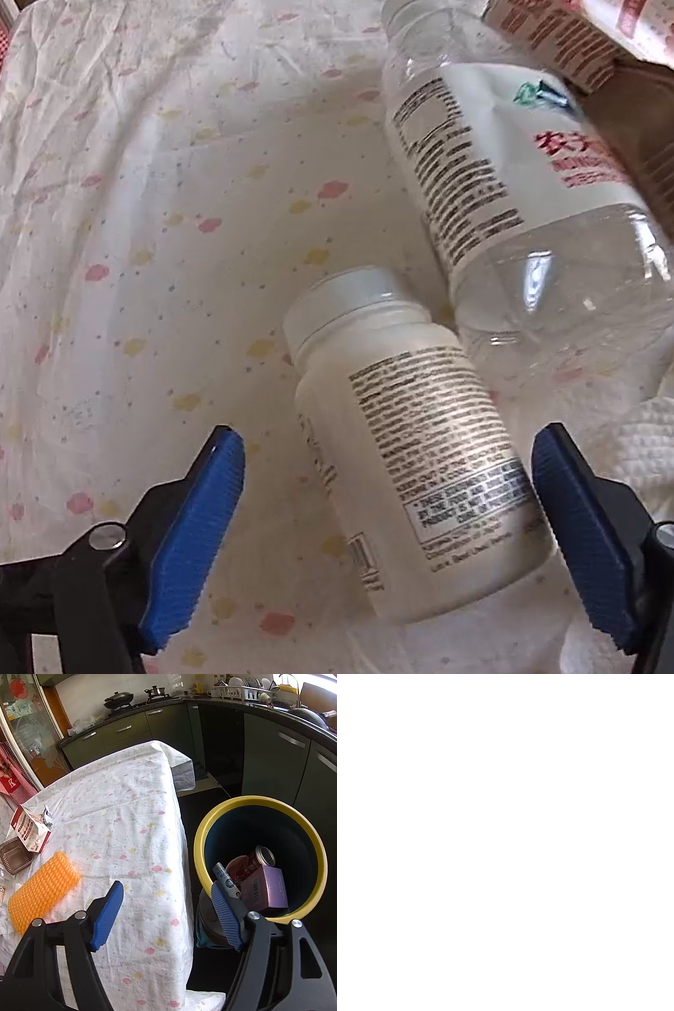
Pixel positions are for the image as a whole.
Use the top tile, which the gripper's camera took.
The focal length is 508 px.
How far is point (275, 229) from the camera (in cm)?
18.3
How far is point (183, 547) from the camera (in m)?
0.077
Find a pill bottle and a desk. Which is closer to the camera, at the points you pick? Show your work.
Pill bottle: at (418, 451), depth ≈ 10.1 cm
Desk: at (122, 229), depth ≈ 18.6 cm
Compare the depths: 10.1 < 18.6
Closer to the camera: pill bottle
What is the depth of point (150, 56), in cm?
24.4
